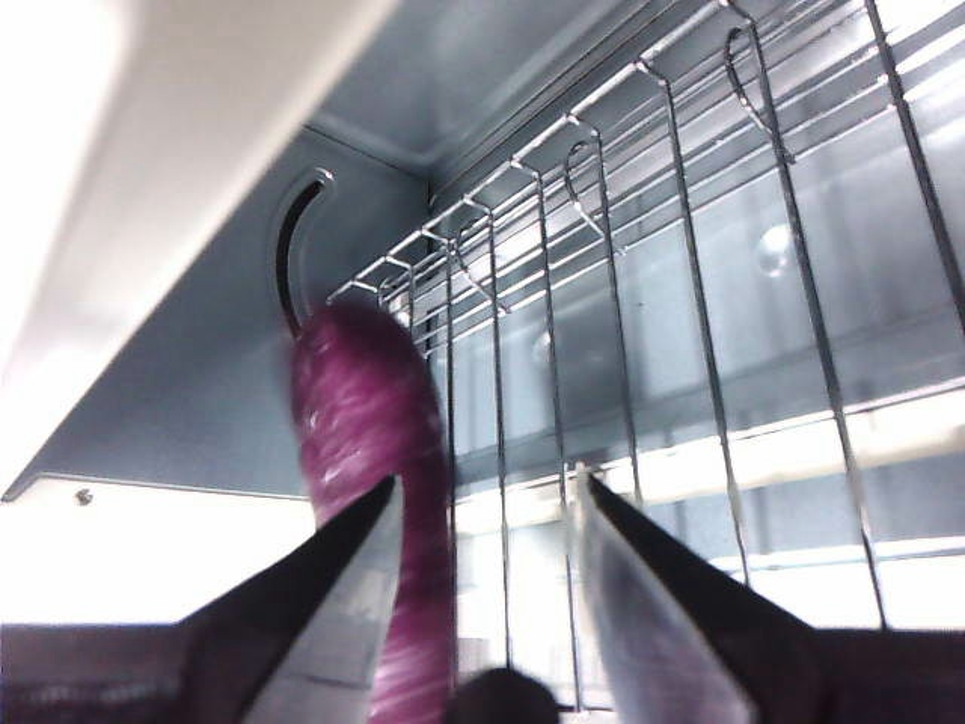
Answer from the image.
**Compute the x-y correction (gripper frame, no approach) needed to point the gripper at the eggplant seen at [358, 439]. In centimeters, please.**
4.1 cm to the left, 2.2 cm down

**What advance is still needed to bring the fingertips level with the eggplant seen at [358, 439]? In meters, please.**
0.073 m

